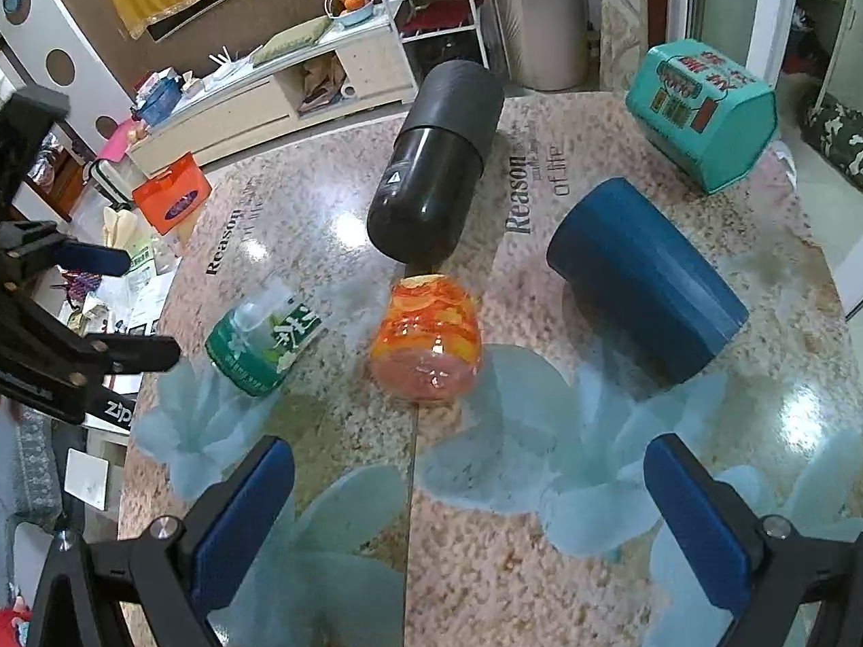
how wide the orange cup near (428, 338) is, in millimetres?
I'd say 59 millimetres.
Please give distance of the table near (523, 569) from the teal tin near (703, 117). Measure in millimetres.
I'd say 314 millimetres.
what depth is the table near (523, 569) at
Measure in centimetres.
I'd estimate 21 centimetres.
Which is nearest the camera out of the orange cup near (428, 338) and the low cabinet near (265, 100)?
The orange cup.
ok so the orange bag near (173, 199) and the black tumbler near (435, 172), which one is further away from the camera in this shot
The orange bag is further away.
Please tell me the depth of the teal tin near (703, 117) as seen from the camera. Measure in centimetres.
23 centimetres from the camera.
